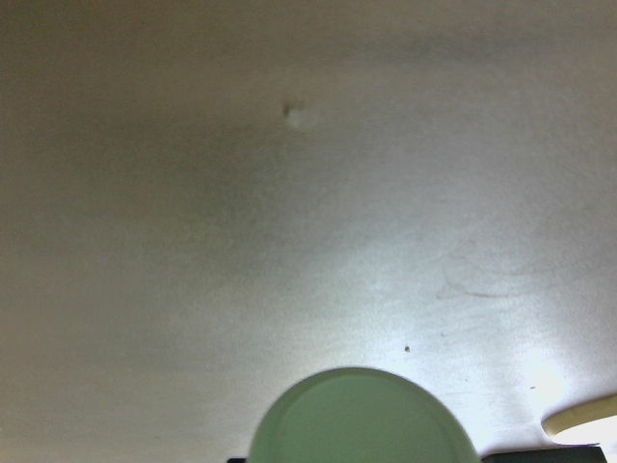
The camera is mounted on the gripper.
true distance the spot at (93, 252) to the spot at (9, 78) - 2.1 inches
less depth (the spot at (93, 252) vs the spot at (20, 433)) - the spot at (93, 252)
the spot at (163, 188) range from camera - 3.9 inches
the spot at (9, 78) z distance from camera - 2.9 inches
